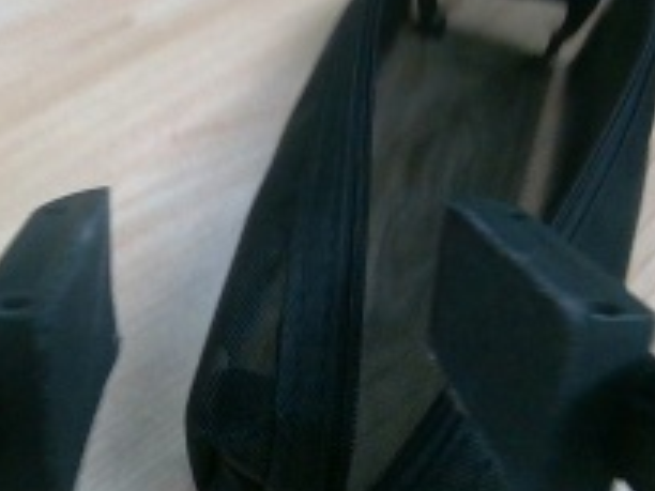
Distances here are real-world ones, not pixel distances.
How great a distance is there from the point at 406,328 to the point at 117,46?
14.1 cm

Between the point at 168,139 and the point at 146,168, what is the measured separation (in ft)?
0.046

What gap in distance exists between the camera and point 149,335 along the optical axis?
182 mm

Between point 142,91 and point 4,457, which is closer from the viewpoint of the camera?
point 4,457

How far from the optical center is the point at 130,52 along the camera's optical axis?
0.785 ft

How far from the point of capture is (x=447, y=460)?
112 mm

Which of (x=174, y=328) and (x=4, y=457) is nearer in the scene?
(x=4, y=457)

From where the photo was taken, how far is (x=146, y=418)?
16.9cm

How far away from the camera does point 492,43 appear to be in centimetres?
26.9

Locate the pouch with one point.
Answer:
(428, 239)

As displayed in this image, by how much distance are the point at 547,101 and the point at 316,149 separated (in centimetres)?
14.9

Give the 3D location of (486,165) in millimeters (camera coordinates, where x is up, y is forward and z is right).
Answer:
(26, 235, 50)

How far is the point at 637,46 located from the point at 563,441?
114mm

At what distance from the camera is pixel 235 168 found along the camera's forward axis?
218 mm

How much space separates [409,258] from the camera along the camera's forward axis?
0.688ft

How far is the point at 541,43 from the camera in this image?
0.876 ft

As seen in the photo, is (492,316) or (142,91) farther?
(142,91)

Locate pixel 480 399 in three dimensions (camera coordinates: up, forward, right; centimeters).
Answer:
(-2.0, 9.6, 1.9)
